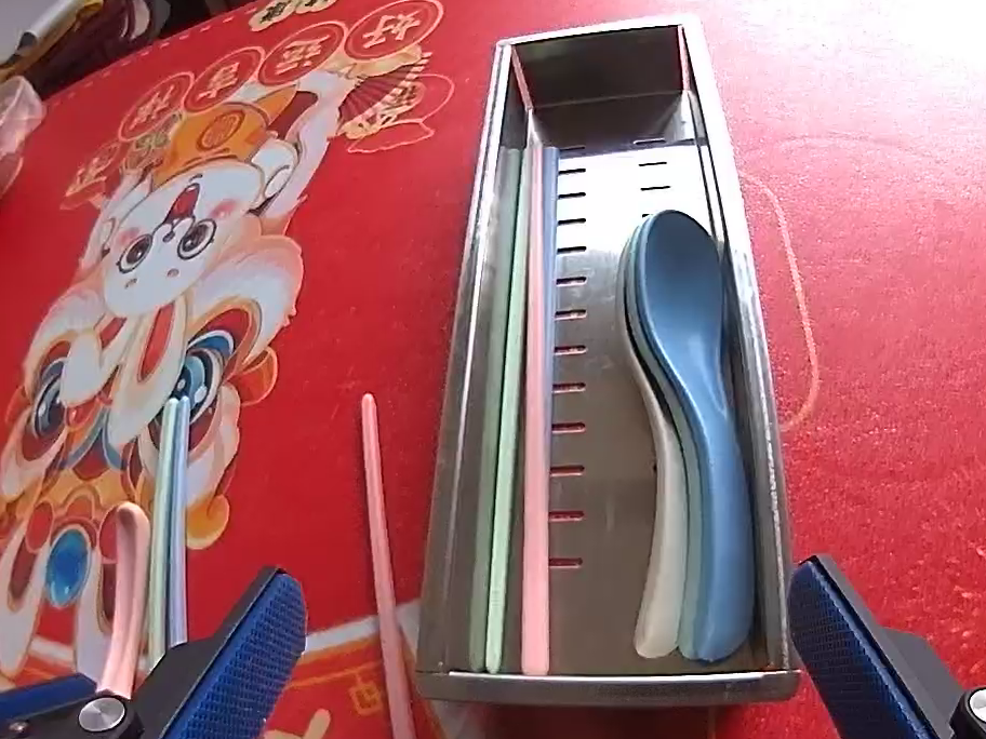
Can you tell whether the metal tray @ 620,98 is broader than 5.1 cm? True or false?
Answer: true
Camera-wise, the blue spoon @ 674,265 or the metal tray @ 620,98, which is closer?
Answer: the blue spoon
